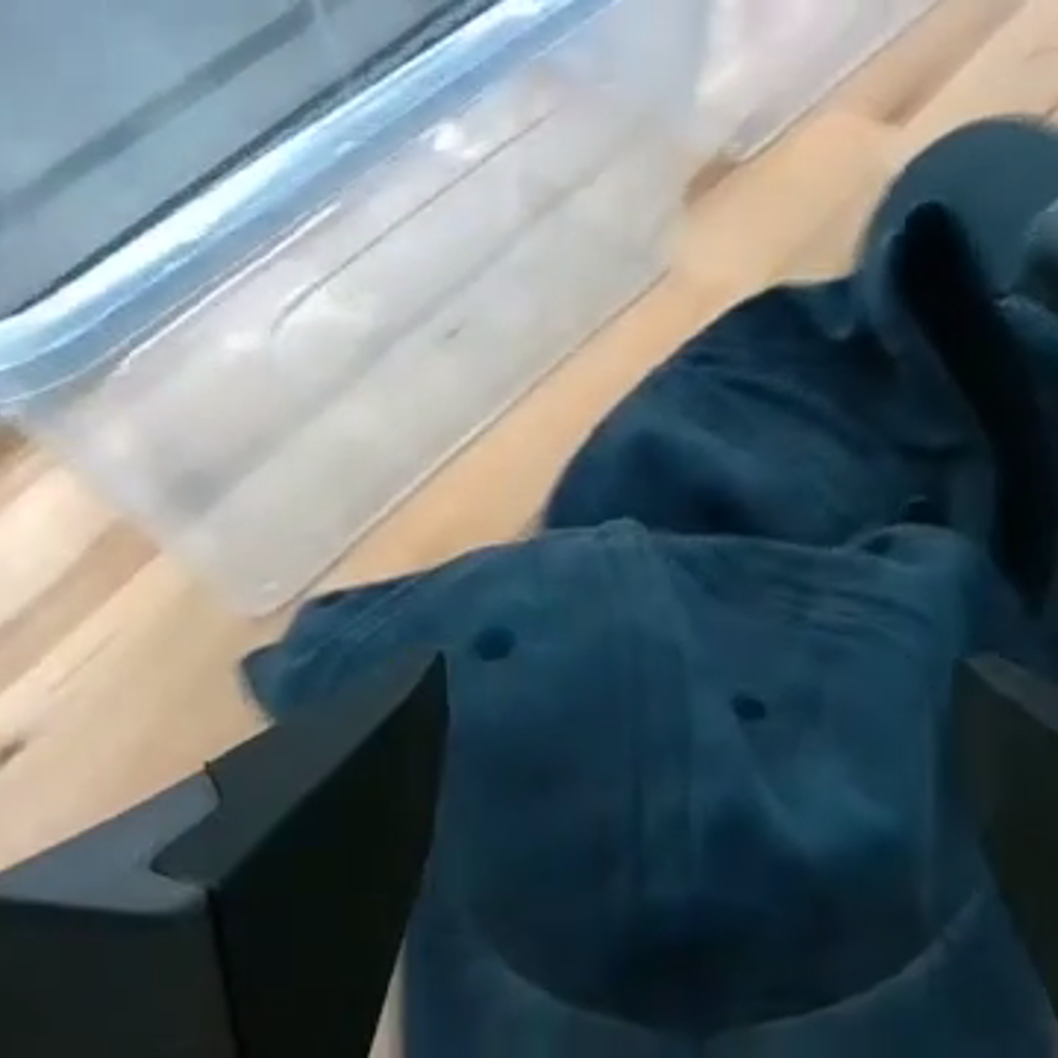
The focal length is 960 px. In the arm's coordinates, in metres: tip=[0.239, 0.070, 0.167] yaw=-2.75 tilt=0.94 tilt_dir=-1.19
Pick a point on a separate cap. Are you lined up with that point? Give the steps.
Separate cap: at (712, 894)
Spot straight below the gripper: (673, 903)
Offset right in the image ≈ 0.008 m
Offset up in the image ≈ 0.001 m
Image right, in the arm's axes = (cos(yaw), sin(yaw)) = (cos(-2.75), sin(-2.75)) = (-0.924, -0.382)
Image up, in the arm's axes = (-sin(yaw), cos(yaw)) = (0.382, -0.924)
Move = offset right × image right + offset up × image up = 0.008 × (-0.924, -0.382) + 0.001 × (0.382, -0.924) = (-0.007, -0.004) m
Target = tip + move = (0.239, 0.070) + (-0.007, -0.004) = (0.232, 0.066) m
Distance to move = √((-0.007)² + (-0.004)²) = 0.008 m
Lined up (within 0.02 m)? 0.008 < 0.02, so yes
